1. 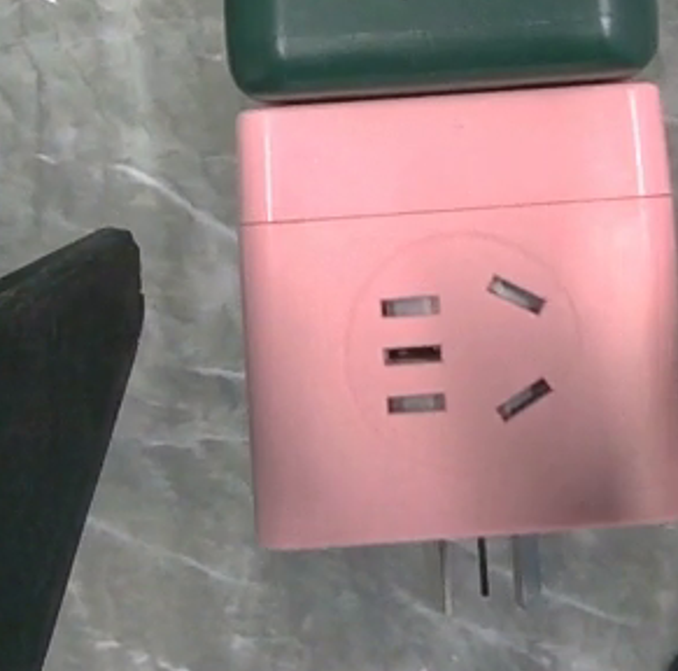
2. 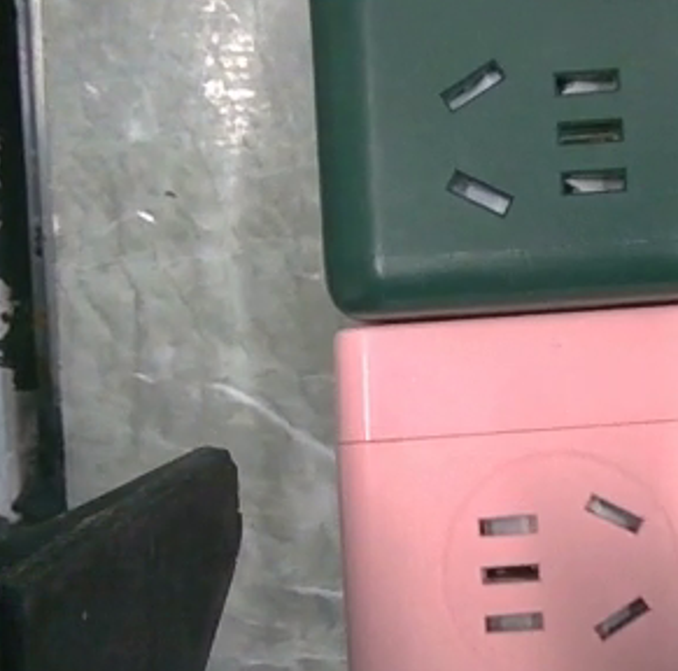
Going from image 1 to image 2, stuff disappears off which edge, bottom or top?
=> bottom
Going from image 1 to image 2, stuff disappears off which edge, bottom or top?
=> bottom
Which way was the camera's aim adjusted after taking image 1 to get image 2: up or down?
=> up
